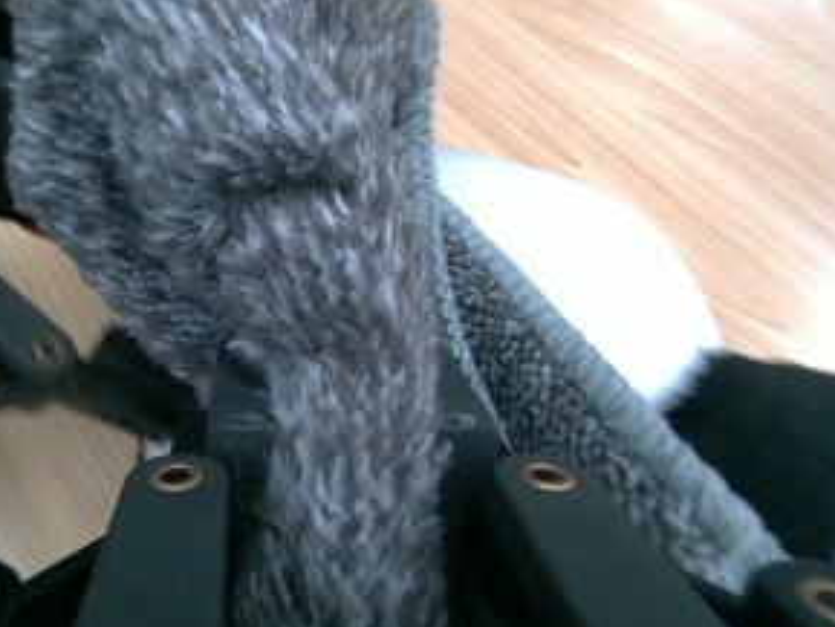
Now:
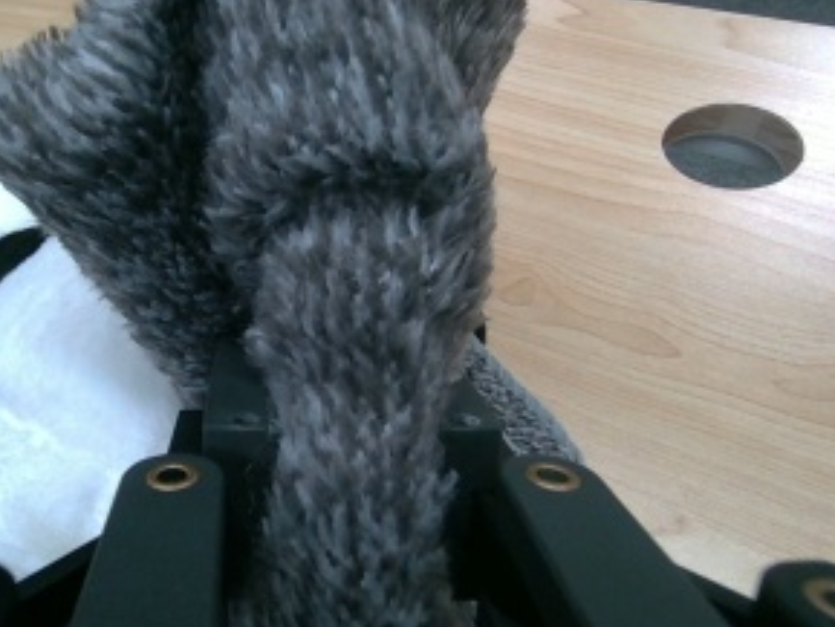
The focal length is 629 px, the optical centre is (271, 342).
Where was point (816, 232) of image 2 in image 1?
out of view
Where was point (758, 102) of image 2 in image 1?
out of view
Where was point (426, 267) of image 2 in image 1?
moved
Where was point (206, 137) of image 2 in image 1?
moved
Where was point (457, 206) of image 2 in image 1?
moved
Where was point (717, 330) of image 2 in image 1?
out of view
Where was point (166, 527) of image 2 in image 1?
on the gripper
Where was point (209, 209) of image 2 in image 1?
moved
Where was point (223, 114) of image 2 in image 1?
moved
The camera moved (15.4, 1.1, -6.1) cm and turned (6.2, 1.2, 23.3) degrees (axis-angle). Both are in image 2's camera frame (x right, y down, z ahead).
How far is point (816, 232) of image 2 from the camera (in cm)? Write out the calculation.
In image 1: out of view, so can't triangulate
Estimated depth ≈ 23.1 cm
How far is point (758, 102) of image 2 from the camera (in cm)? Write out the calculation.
In image 1: out of view, so can't triangulate
Estimated depth ≈ 26.7 cm
